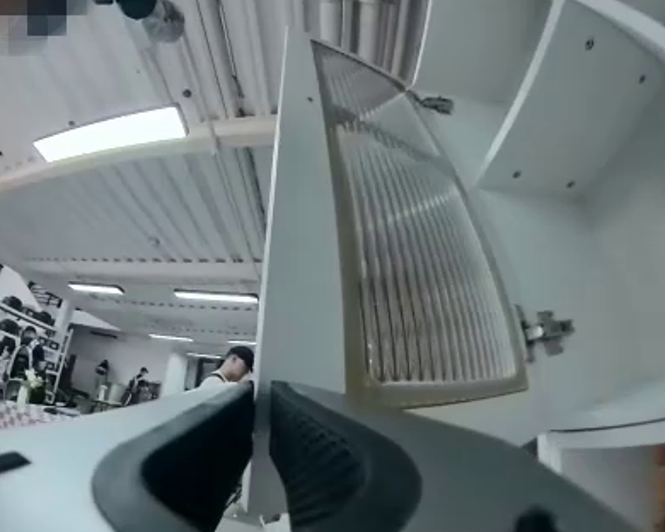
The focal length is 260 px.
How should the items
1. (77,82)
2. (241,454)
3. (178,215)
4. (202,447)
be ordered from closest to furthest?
1. (202,447)
2. (241,454)
3. (77,82)
4. (178,215)

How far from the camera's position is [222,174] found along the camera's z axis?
75.73 inches

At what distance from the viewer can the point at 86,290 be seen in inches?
127.65

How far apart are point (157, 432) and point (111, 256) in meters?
4.183

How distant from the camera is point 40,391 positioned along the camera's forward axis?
195.5 centimetres

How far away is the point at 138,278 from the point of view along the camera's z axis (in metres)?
3.091

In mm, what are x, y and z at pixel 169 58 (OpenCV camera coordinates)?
(-871, -1231, 1034)

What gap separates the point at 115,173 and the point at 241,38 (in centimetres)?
164.6

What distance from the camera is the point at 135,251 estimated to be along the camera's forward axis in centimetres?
278.4

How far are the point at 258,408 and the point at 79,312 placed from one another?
251.98 inches

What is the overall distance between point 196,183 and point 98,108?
1.011 metres

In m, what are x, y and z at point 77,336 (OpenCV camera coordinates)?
(-5.193, 1.610, 3.608)

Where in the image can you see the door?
(411, 249)

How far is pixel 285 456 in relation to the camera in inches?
3.48

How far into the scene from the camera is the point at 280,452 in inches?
3.62

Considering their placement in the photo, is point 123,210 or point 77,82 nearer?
point 77,82

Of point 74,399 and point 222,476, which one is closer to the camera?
point 222,476

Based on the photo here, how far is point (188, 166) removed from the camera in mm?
1783
